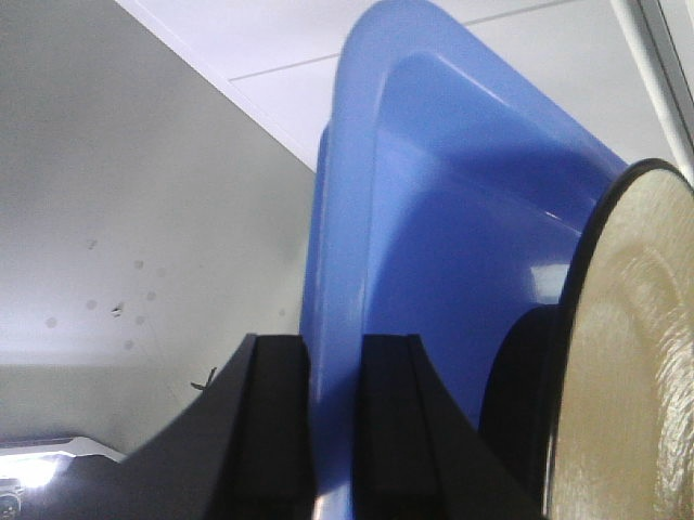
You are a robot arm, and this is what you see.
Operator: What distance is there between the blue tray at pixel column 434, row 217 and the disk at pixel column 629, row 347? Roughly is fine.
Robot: 9 cm
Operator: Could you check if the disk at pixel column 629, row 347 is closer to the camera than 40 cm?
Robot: yes
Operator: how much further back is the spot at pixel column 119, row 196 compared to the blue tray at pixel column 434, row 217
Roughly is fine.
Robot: 88 cm
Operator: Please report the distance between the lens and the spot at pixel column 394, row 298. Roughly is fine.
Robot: 18 cm
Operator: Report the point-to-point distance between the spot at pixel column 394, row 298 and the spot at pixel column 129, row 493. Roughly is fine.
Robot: 13 cm
